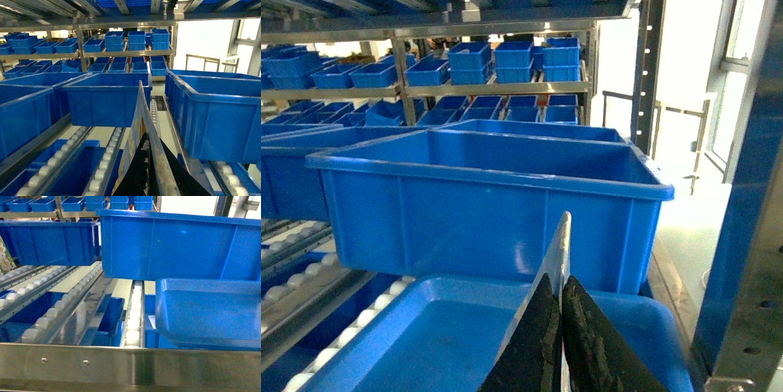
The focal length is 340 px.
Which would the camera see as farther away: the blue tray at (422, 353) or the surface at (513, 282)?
the surface at (513, 282)
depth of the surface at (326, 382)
around 29.8 centimeters
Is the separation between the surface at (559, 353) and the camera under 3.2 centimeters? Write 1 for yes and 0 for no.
0
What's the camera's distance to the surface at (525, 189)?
around 41.6 centimeters
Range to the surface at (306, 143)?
around 90.3 centimeters
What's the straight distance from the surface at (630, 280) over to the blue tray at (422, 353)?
around 26.5 centimeters
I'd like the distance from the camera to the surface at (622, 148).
around 71.3 centimeters
